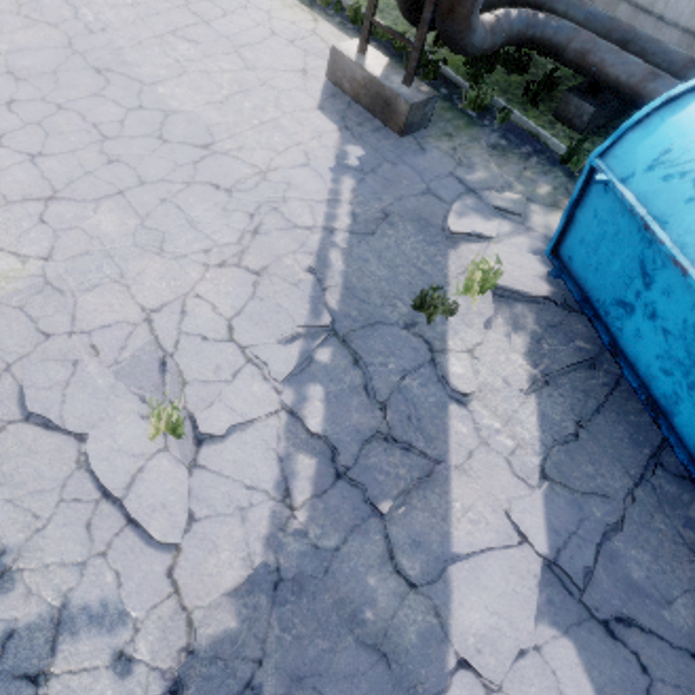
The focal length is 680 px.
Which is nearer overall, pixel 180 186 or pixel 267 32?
pixel 180 186

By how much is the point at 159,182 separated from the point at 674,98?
5.65 meters

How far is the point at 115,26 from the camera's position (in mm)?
10011

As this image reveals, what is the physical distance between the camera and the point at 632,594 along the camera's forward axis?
6.31m

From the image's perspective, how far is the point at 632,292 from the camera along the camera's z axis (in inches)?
261

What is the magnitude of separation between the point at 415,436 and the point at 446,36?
19.1 ft

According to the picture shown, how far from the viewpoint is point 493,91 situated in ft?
35.5

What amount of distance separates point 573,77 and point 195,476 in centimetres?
958

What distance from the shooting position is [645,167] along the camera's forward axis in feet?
20.5

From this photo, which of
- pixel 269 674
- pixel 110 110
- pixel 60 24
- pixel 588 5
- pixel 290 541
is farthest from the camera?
pixel 588 5

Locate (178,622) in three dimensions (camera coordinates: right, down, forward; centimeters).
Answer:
(-129, 198, 539)

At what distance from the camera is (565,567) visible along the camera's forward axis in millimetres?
6235

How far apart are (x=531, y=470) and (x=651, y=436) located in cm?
139

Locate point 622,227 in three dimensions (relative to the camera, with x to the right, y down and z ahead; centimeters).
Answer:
(252, -117, 654)

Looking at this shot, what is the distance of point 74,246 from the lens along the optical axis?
284 inches

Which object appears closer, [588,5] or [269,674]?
[269,674]

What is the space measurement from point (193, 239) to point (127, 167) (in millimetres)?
1513

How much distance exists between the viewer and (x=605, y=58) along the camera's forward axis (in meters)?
9.65

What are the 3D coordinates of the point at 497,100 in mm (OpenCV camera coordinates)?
(2343, -3911, 10426)

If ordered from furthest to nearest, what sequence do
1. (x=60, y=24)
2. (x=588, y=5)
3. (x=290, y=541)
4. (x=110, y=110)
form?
(x=588, y=5)
(x=60, y=24)
(x=110, y=110)
(x=290, y=541)

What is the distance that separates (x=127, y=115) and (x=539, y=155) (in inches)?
236

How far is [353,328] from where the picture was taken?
7.35 meters
